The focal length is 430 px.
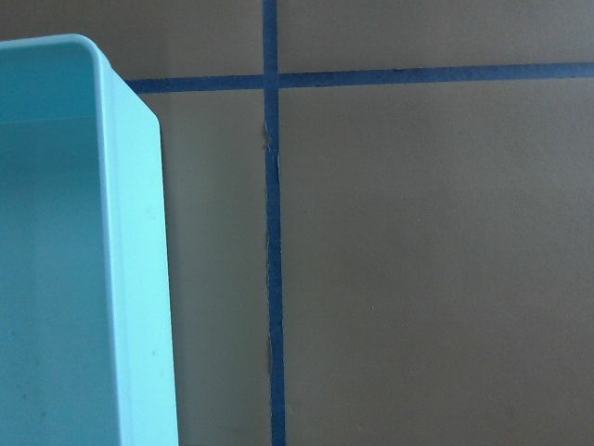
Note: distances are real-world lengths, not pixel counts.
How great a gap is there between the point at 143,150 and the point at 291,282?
131 mm

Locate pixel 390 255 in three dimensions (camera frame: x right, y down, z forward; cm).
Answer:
(6.5, 2.3, 30.1)

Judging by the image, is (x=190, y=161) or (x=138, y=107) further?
(x=190, y=161)

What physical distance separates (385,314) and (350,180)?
9.7 centimetres

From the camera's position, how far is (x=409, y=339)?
300 mm

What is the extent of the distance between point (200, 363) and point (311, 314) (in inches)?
3.39

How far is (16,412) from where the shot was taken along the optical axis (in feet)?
1.007

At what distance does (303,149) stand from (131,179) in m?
0.120

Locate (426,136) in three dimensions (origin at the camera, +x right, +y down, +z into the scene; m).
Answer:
(0.090, -0.060, 0.300)

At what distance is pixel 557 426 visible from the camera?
0.972 feet

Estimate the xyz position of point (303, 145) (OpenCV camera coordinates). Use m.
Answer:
(0.003, -0.054, 0.303)

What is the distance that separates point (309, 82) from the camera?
30.3 centimetres

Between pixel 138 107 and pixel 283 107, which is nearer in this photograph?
pixel 138 107

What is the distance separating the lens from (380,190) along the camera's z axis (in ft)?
0.989

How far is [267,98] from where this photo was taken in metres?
0.304

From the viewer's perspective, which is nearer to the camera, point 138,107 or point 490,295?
point 138,107

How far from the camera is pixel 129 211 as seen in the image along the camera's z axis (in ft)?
0.754

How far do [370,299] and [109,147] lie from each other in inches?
7.61

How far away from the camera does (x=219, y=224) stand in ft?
1.002

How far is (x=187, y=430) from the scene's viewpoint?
0.305 metres

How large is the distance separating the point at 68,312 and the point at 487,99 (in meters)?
0.332
